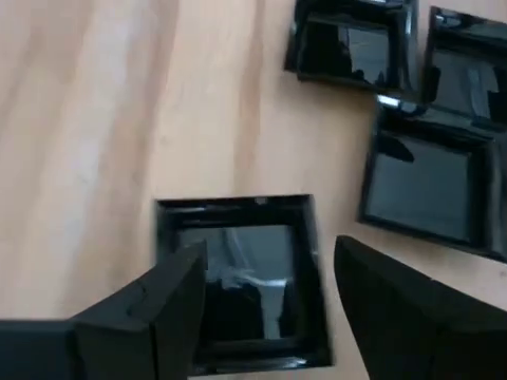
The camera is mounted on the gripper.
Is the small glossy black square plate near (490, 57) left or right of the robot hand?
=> right
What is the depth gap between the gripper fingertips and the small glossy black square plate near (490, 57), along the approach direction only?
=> 0.093m
